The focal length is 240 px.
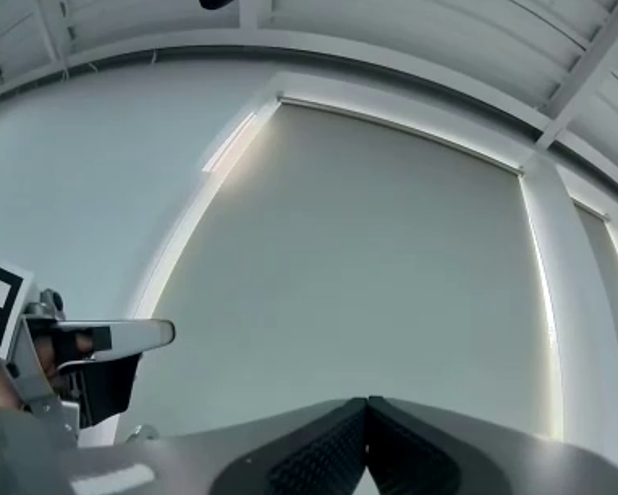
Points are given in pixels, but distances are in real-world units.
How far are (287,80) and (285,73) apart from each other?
0.122 feet

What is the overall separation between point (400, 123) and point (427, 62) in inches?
14.96

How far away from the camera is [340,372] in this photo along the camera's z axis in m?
0.638

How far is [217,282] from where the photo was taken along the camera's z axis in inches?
30.60

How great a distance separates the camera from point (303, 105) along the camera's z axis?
4.470 ft

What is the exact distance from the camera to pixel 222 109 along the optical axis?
1.086m

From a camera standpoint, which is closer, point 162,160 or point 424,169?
point 162,160

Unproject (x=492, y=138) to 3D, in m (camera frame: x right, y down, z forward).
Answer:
(1.052, -0.700, 1.155)

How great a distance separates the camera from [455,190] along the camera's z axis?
1081 millimetres

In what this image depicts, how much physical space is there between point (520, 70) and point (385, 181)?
1232mm

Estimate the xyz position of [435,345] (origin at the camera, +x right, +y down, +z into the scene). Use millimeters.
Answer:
(406, 319, 681)

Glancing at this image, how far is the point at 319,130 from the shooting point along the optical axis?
1.252m

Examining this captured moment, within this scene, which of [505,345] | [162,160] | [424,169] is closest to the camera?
[505,345]

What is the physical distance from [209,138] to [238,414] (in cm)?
97.6

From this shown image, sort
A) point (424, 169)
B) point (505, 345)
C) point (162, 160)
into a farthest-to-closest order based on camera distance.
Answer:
point (424, 169)
point (162, 160)
point (505, 345)

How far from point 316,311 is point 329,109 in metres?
1.165

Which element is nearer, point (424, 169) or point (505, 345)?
point (505, 345)

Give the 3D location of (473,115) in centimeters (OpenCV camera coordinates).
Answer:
(93.6, -83.8, 118.7)

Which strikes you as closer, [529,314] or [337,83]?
[529,314]

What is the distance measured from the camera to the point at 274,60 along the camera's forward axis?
1375 millimetres

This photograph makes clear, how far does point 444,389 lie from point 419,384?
0.088m

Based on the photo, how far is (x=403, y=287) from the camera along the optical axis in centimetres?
79.3

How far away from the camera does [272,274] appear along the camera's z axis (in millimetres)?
801
